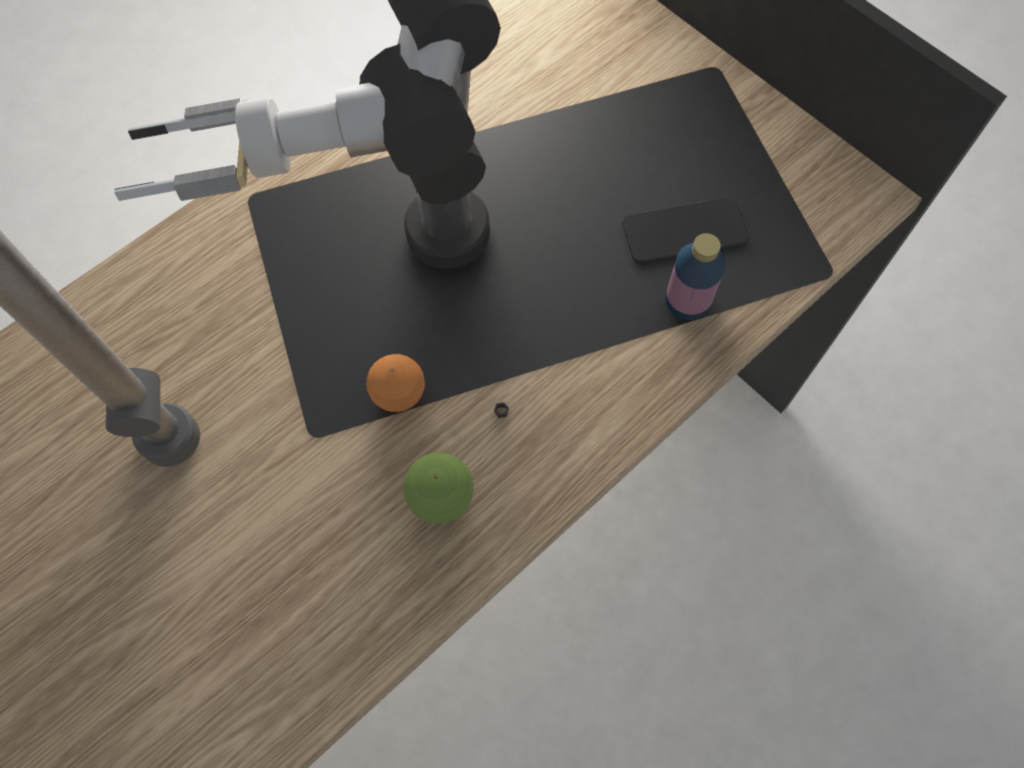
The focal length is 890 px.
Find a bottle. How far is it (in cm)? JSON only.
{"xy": [695, 278], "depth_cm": 103.9}
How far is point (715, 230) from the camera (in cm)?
116.6
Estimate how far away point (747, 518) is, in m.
1.78
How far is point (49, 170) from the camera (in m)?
2.15
